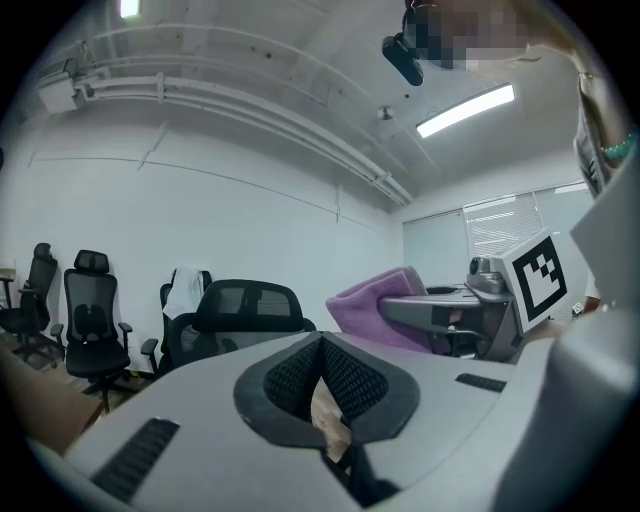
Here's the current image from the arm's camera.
Prompt: What's the depth to the surface at 388,168?
Response: 2.40 m

Prompt: does the surface at 378,232 exceed 3 m in distance from the camera
Answer yes or no.
Response: No

Prompt: How much deeper does the surface at 356,206 sit in the image than the surface at 306,240?
Response: 0.54 m

